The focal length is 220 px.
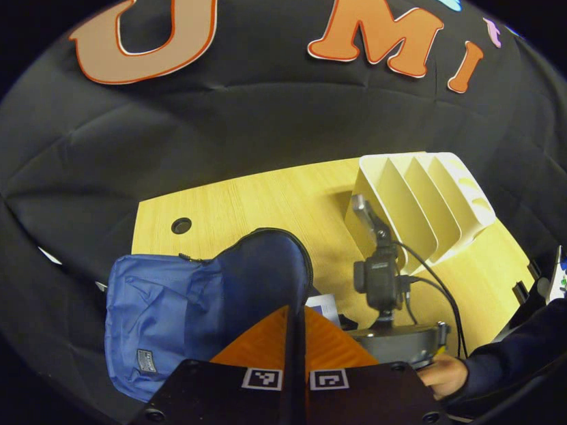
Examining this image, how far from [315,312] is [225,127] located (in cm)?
47.5

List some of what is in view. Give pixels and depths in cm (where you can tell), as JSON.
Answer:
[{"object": "wooden table", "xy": [264, 204], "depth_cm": 57.8}, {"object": "blue schoolbag", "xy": [158, 313], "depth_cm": 26.0}, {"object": "white bookshelf", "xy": [421, 201]}]

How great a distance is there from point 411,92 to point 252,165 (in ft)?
1.719

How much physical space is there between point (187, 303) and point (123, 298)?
11.8 centimetres

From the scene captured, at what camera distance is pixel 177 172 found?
20.96 inches

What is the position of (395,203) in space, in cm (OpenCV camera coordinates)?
(23.9, -2.4, 42.5)

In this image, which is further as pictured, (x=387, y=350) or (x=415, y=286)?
(x=415, y=286)

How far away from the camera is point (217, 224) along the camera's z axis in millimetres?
531

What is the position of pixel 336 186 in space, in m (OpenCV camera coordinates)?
(0.156, -0.089, 0.634)

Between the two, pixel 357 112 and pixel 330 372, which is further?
pixel 357 112

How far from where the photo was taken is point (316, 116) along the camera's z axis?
0.508 m

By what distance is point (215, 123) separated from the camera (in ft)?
1.458

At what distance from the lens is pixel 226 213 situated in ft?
1.819

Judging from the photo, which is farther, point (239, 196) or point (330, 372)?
point (239, 196)

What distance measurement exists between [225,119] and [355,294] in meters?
0.517

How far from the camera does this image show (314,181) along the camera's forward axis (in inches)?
25.44

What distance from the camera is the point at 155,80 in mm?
292

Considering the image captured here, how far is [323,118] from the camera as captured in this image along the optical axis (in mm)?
515
